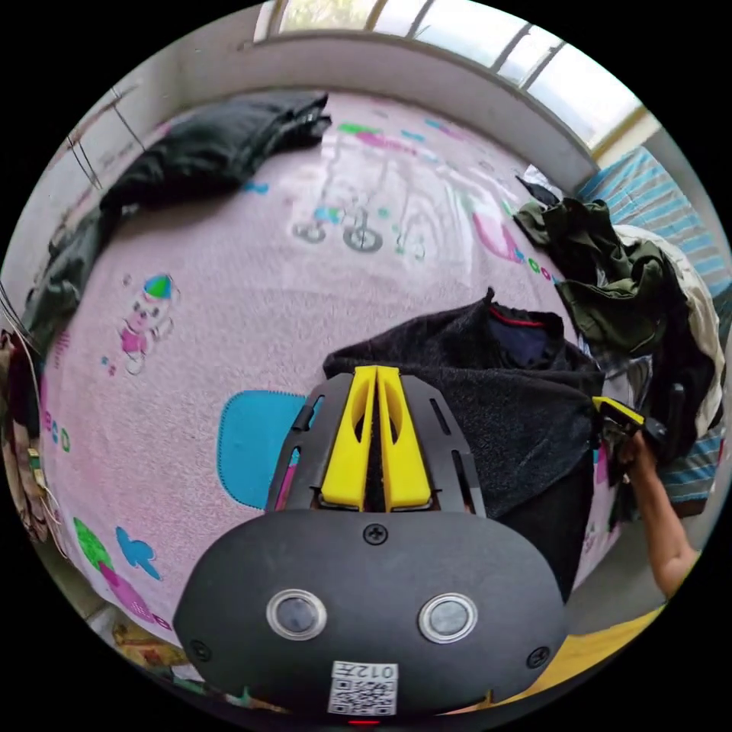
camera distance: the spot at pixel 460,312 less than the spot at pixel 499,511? Nope
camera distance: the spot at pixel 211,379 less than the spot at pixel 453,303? Yep
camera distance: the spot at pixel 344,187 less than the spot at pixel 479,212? Yep
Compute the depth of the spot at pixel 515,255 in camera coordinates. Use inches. Around 12.3 inches
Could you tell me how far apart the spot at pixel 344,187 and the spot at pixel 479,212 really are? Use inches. Around 10.5 inches
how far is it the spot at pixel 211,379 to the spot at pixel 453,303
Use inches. Around 10.7 inches
